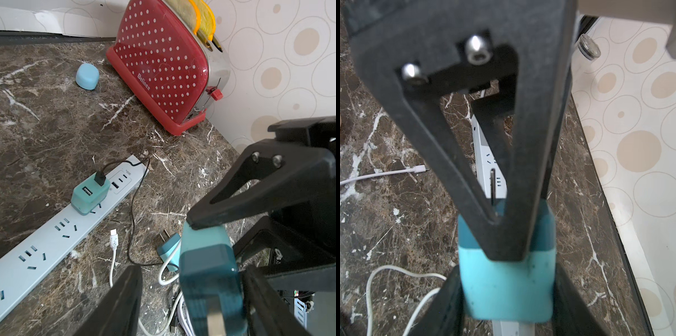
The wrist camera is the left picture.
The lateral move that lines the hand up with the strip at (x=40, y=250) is 17.3 centimetres to the left.
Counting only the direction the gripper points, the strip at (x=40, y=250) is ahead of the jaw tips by 9.1 centimetres.
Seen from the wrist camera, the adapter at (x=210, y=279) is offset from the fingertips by 0.9 centimetres to the right.
